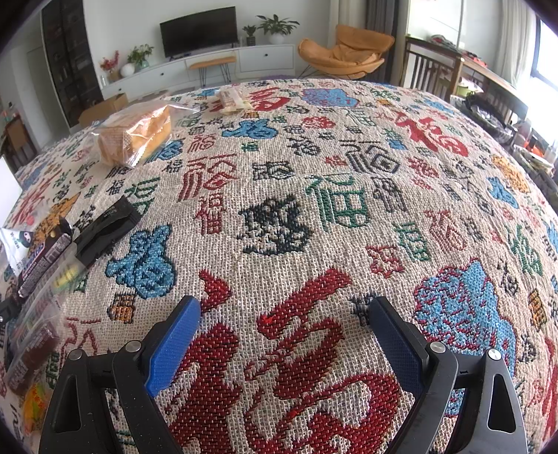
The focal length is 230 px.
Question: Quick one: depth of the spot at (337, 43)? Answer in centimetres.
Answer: Estimated at 162.7 centimetres.

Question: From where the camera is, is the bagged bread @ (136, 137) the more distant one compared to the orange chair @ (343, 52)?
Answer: No

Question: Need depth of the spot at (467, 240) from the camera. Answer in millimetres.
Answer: 133 millimetres.

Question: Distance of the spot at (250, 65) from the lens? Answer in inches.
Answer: 79.3 inches from the camera.

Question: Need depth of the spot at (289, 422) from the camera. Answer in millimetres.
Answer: Close to 75 millimetres.

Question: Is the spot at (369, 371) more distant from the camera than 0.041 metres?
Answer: Yes

